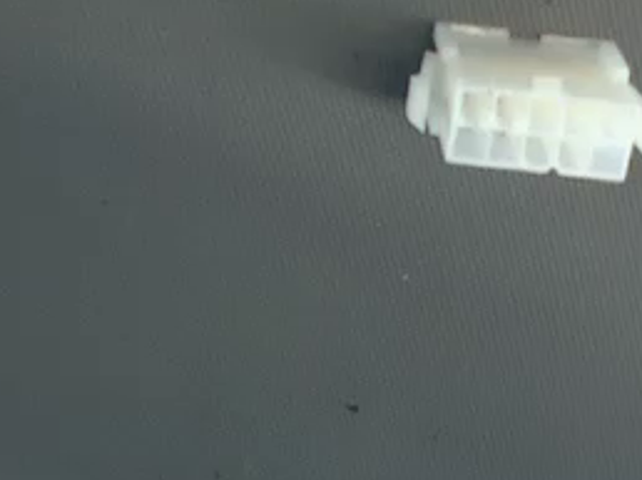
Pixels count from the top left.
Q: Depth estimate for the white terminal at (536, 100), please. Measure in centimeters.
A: 18.2 cm.
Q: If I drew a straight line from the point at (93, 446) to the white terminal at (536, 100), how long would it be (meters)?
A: My estimate is 0.089 m.
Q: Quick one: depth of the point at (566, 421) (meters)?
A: Estimated at 0.226 m.
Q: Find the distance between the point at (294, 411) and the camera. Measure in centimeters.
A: That's 22.5 cm.
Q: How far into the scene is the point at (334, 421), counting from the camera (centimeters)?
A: 22.6 cm or so.
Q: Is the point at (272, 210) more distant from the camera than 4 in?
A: Yes
